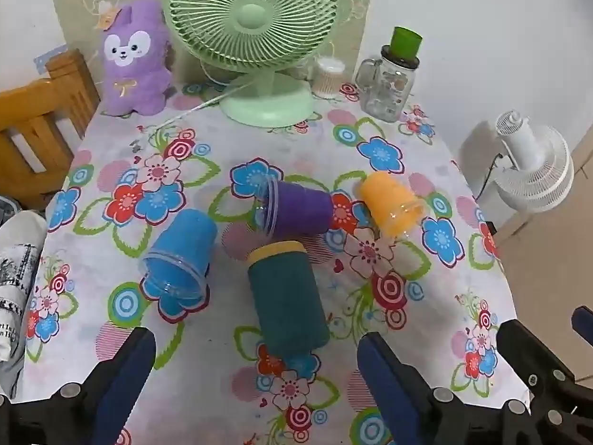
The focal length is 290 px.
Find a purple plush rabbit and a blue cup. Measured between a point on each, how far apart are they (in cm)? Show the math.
Purple plush rabbit: at (134, 46), depth ≈ 37.7 cm
Blue cup: at (176, 262), depth ≈ 27.2 cm
Offset in the image plane ≈ 38.3 cm
Depth offset = 37.7 - 27.2 = 10.5 cm
Straight-line distance = √(offset in the image plane² + depth offset²) = √(38.3² + 10.5²) = 39.7 cm
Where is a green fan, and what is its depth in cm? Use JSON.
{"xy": [252, 1], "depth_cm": 23.7}
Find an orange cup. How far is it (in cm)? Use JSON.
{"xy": [395, 209], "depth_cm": 31.8}
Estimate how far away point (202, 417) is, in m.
0.268
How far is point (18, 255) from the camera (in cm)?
46.7
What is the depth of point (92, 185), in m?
0.407
